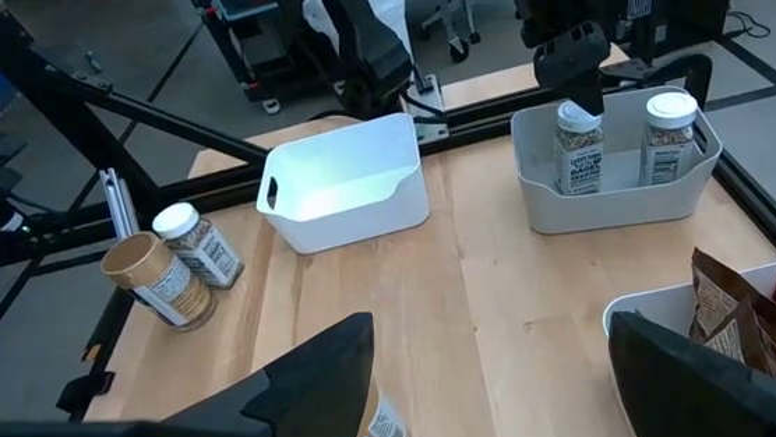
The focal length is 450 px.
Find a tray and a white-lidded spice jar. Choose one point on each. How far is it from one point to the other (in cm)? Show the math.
Tray: at (628, 204), depth ≈ 45.3 cm
White-lidded spice jar: at (672, 106), depth ≈ 43.0 cm
Difference across the image ≈ 9.7 cm
Depth difference = 45.3 - 43.0 = 2.3 cm
Straight-line distance = √(difference across the image² + depth difference²) = √(9.7² + 2.3²) = 10.0 cm
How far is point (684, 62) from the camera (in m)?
0.594
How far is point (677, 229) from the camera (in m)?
0.470
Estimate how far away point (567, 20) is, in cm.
36.4
